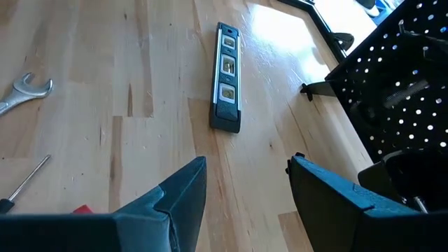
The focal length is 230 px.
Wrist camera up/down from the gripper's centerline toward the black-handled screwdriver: Down
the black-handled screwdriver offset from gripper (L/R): 17.4 cm to the left
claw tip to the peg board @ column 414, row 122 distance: 32.6 cm
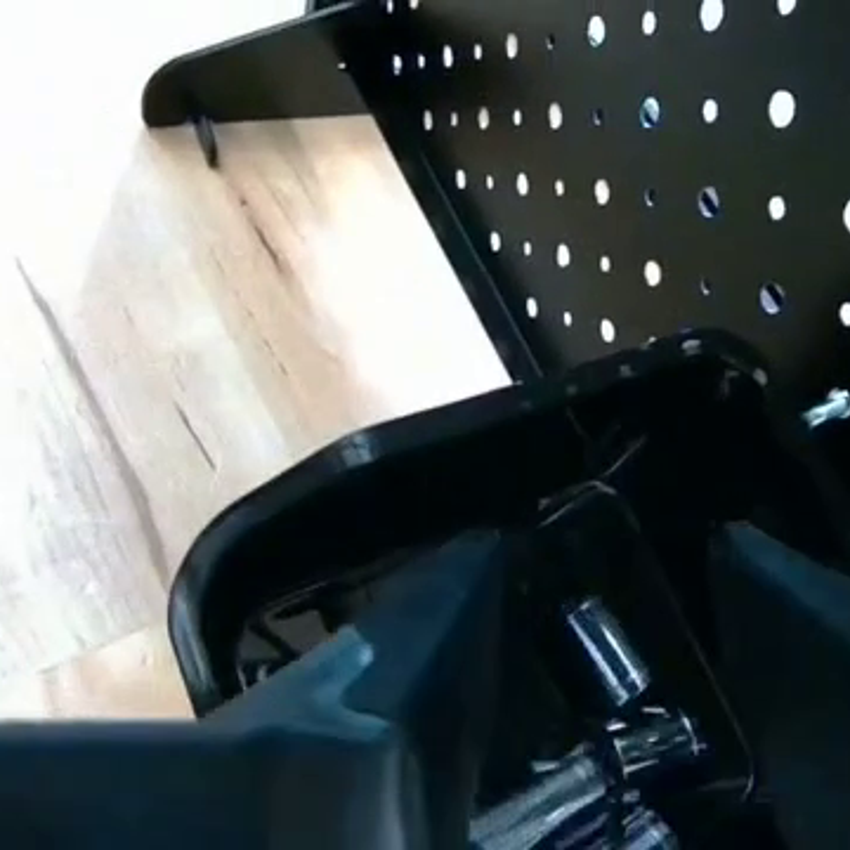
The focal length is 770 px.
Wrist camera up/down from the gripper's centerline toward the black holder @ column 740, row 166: Up
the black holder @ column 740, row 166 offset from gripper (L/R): 2.9 cm to the right
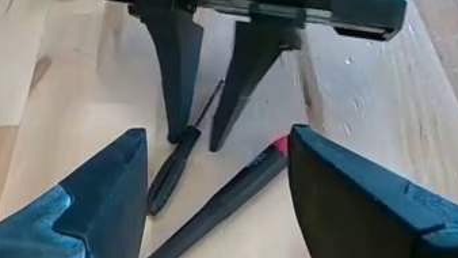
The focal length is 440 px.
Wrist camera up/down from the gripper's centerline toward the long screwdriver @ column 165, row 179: Down
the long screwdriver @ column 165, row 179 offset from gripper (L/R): 1.8 cm to the left
